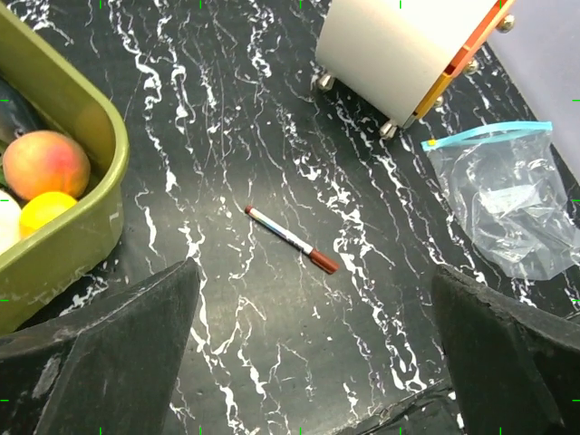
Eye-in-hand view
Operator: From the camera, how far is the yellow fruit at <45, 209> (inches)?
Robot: 13.4 inches.
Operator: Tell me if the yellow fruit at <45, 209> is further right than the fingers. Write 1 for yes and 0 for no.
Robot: 0
